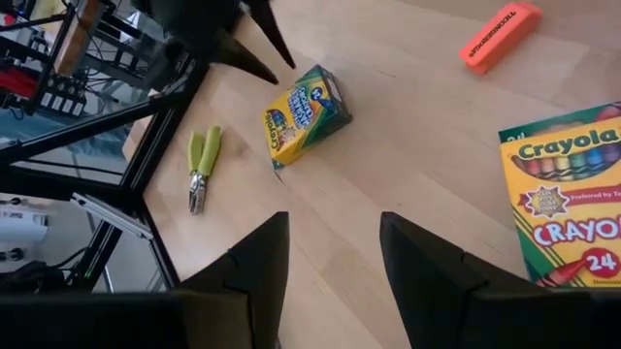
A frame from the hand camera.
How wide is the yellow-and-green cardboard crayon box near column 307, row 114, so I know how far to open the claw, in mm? 103
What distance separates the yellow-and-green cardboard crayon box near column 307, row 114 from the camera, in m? 0.349
